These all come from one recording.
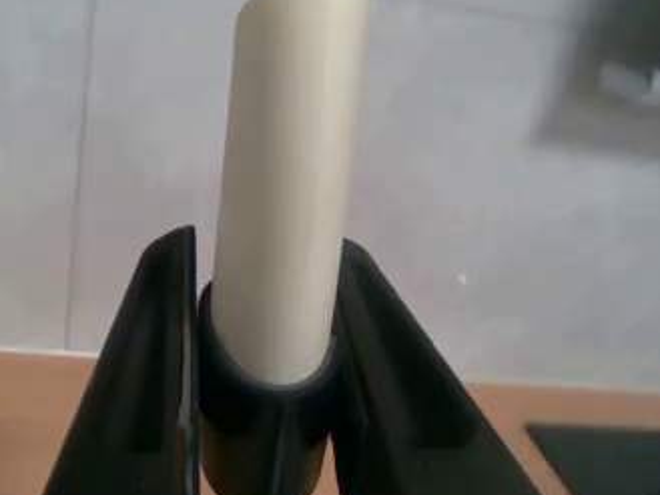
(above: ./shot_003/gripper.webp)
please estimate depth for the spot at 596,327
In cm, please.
85.5 cm
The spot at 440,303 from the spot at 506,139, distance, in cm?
19.6 cm
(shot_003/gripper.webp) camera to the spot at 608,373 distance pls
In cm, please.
90.1 cm
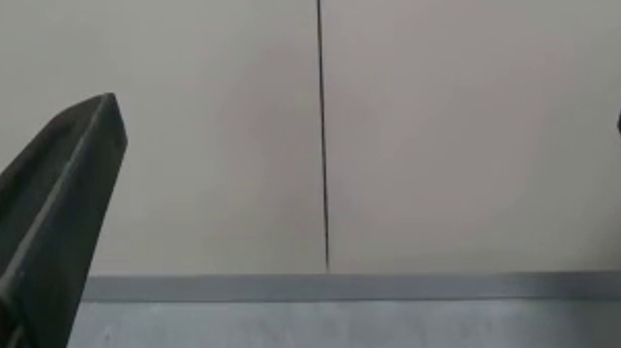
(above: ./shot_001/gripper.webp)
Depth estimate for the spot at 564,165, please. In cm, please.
74.2 cm
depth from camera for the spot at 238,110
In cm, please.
69.8 cm
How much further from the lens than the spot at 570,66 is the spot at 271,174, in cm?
10.1 cm
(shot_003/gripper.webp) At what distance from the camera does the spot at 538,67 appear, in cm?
64.5 cm
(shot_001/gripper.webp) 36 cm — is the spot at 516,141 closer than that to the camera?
Nope
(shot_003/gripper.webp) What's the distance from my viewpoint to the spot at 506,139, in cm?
68.2 cm
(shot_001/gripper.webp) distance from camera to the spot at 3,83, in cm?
67.4 cm
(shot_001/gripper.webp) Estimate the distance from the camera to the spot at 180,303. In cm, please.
97.9 cm
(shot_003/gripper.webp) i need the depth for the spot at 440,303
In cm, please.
77.2 cm
